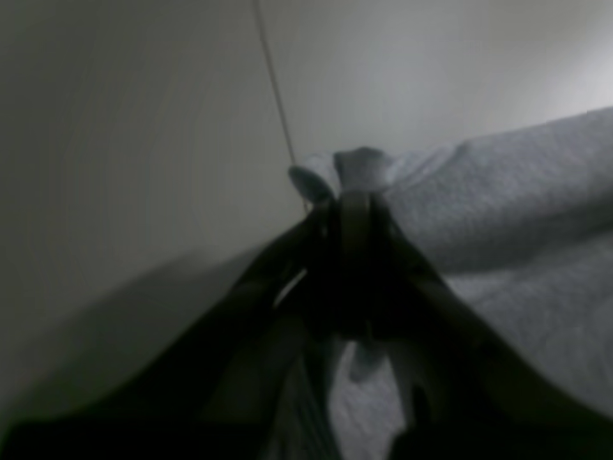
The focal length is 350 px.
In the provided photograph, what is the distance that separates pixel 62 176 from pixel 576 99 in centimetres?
24.2

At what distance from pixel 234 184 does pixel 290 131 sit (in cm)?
3.5

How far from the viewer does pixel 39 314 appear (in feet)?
0.482

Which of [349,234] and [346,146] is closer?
[349,234]

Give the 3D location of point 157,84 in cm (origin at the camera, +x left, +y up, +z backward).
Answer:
(6.5, 6.5, -16.3)

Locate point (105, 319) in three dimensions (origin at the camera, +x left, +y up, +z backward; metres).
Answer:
(0.078, -0.035, -0.146)

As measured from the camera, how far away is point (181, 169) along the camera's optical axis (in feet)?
0.513

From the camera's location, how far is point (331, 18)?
16.8 cm

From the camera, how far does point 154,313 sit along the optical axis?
5.73 inches

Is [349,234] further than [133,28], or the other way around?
[133,28]

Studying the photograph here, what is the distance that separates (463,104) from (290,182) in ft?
0.304

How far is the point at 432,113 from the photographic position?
6.33 inches

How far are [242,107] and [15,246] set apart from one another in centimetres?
10.7

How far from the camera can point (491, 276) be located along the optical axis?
13.7 centimetres

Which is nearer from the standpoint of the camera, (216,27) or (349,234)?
(349,234)

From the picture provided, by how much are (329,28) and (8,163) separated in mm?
151

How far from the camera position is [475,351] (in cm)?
5.6

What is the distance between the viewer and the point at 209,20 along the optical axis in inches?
6.63

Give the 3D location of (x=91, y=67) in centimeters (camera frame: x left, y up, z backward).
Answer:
(9.3, 7.1, -16.4)

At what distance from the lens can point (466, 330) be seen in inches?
2.34

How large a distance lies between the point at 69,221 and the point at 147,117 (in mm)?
53
